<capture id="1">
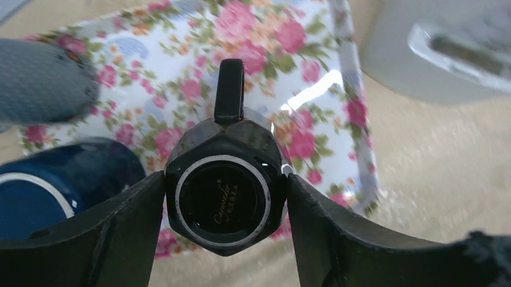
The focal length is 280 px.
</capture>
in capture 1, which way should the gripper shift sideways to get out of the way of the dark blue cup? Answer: Right
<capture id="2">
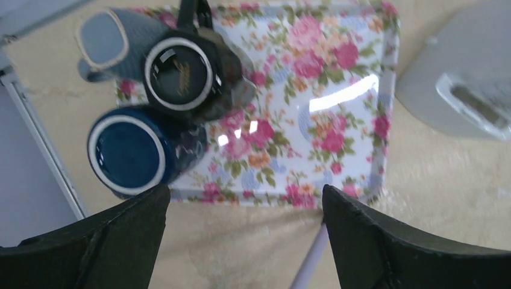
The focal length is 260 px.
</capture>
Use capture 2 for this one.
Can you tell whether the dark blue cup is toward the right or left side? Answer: Left
